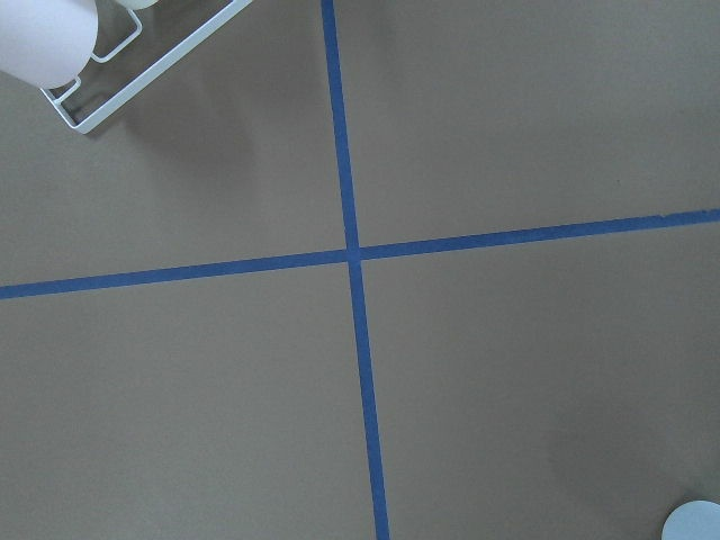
Question: Checking: how far is the spot at pixel 126,240 from my camera right now?
Options: 24.8 cm | 41.2 cm
Answer: 41.2 cm

Question: From the camera, how far is the spot at pixel 630,41?
Options: 24.7 cm | 39.8 cm
Answer: 39.8 cm

Question: The spot at pixel 717,442 from the spot at pixel 396,358, distance?
Options: 24.3 cm | 86.4 cm | 45.8 cm
Answer: 24.3 cm

